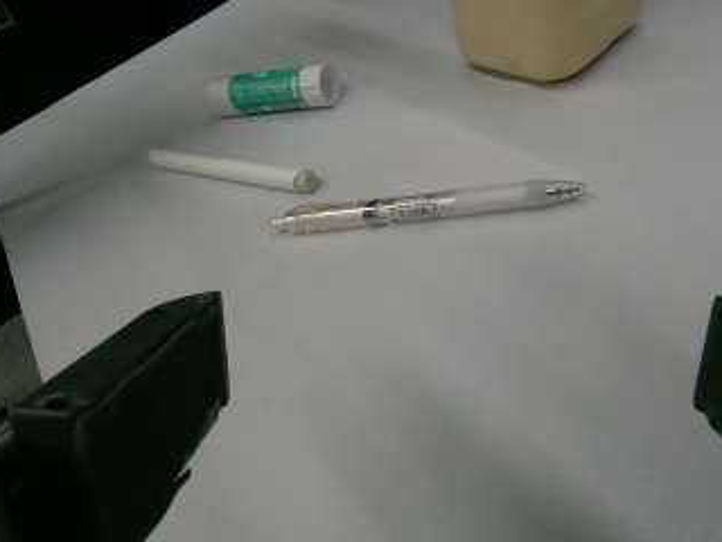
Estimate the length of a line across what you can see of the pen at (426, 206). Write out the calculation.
True span ≈ 14.6 cm
Opposite edges: (271, 223), (585, 190)
Span in the image = sqrt((585 - 271)^2 + (223 - 190)^2) = 316 px
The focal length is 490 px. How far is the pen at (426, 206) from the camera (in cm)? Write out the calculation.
Distance = focal length * true span / span in the image = 490 * 14.6 / 316 = 22.6 cm
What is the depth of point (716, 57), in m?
0.23
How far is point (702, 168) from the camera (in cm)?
19.1
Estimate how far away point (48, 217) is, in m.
0.34
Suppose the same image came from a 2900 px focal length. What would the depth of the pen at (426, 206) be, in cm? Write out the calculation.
Distance = focal length * true span / span in the image = 2900 * 14.6 / 316 = 134.0 cm
